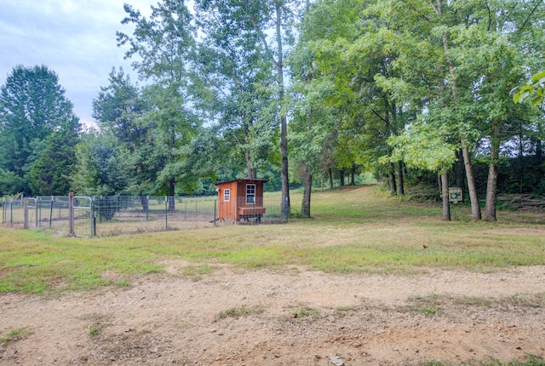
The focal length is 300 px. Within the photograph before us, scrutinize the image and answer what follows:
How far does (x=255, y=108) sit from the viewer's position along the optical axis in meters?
17.5

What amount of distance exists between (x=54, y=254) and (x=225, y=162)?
44.1 feet

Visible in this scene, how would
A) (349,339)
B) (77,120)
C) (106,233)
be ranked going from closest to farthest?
(349,339), (106,233), (77,120)

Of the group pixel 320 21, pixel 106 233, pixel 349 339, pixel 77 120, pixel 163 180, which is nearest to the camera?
pixel 349 339

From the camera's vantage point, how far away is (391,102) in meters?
19.0

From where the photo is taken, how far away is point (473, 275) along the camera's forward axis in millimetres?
5242

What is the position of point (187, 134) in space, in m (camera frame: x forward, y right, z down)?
(23.64, -6.63, -3.77)

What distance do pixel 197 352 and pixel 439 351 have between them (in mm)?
2239

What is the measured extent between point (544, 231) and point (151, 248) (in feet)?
41.0

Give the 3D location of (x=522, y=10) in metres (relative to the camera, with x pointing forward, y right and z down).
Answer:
(11.69, 9.67, -6.67)

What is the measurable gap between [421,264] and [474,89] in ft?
32.8

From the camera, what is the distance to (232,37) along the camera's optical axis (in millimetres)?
18344

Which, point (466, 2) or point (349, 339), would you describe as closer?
point (349, 339)

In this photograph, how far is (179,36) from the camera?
22.5m

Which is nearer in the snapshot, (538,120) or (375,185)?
(538,120)

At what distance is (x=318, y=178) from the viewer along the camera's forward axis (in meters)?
37.6

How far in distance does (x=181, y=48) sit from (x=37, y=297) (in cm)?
2154

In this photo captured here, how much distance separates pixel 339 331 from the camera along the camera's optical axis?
3.20 m

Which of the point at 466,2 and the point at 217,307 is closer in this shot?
the point at 217,307

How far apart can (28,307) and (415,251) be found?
7.38 m

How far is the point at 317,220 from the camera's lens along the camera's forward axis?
15719mm

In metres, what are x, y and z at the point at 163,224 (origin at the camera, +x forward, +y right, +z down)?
(12.97, -4.70, 1.77)

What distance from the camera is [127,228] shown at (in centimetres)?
1173
